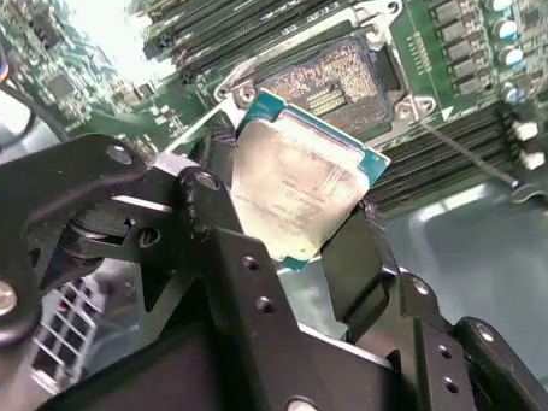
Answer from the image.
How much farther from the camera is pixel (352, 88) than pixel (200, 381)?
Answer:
Roughly 18.3 cm farther from the camera.
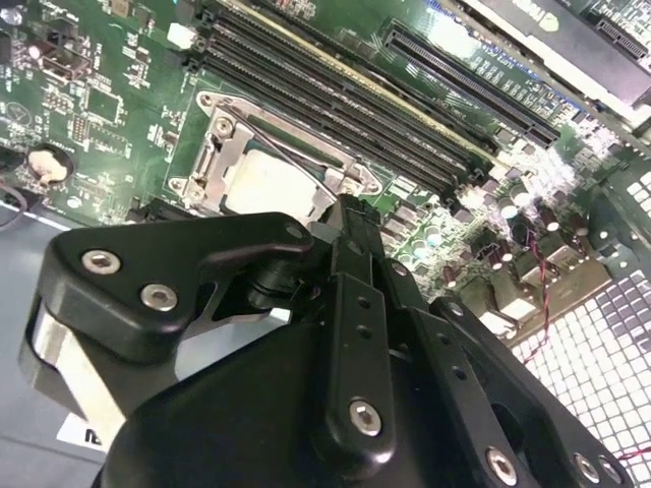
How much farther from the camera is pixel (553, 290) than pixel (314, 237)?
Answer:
Roughly 10.3 cm farther from the camera.
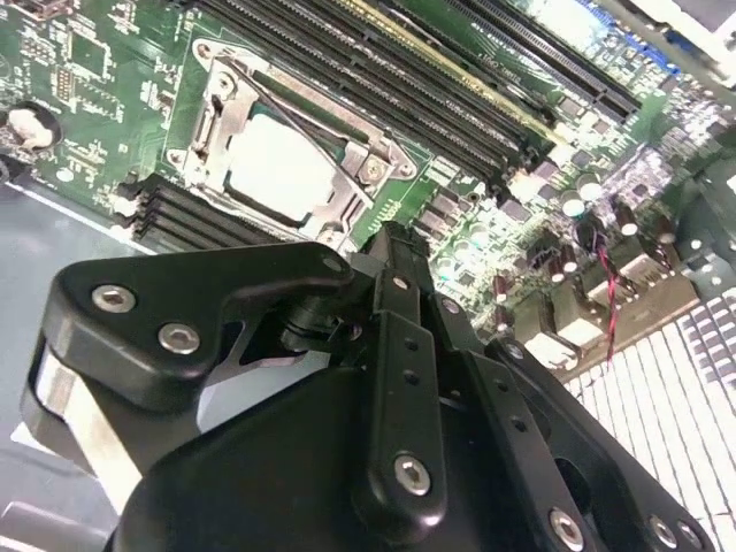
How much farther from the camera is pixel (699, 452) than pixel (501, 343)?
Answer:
Roughly 3.4 cm farther from the camera.
